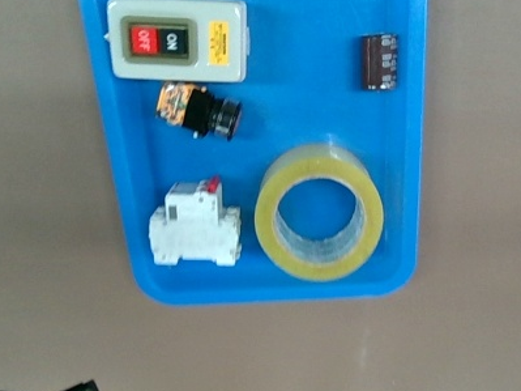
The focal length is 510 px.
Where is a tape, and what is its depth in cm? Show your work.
Location: (319, 260)
Edges: (255, 212), (383, 212)
Apparent span = 383 - 255 = 128 px
True span ≈ 10.7 cm
Depth = focal length · true span / apparent span = 510 · 10.7 / 128 = 42.6 cm
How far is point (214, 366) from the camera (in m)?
0.552
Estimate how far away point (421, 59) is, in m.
0.397
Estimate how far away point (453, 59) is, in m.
0.420
